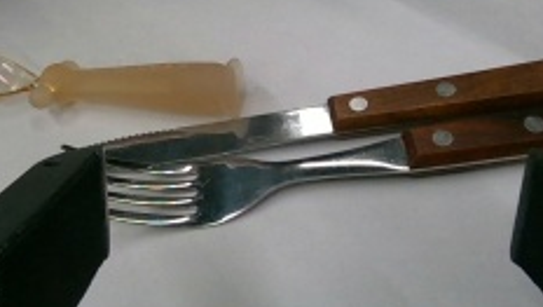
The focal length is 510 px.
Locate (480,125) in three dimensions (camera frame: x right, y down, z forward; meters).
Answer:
(0.061, -0.008, 0.151)

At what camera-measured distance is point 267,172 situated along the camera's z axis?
6.20 inches

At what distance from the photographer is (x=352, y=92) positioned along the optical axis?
6.51 inches

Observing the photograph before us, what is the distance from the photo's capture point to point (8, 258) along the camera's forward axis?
0.063m

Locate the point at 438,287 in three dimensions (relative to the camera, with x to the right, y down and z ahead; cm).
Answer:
(4.3, 3.4, 13.2)

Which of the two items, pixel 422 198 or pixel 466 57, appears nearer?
pixel 422 198

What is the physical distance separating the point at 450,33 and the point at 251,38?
0.250ft

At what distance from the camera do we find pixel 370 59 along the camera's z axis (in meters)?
0.187

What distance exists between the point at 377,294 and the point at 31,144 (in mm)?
133

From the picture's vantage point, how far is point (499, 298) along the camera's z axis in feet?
0.420

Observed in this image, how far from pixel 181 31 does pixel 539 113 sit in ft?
0.456

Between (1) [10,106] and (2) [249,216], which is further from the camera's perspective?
(1) [10,106]

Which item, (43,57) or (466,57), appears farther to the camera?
(43,57)

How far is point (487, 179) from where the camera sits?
14.9cm

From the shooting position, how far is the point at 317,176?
155 mm

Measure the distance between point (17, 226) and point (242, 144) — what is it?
0.105 meters

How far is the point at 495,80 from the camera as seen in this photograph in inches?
6.17

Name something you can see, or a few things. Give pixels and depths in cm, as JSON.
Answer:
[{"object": "translucent spoon", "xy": [104, 85], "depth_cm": 18.5}, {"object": "wooden-handled knife", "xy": [373, 108], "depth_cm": 16.0}]
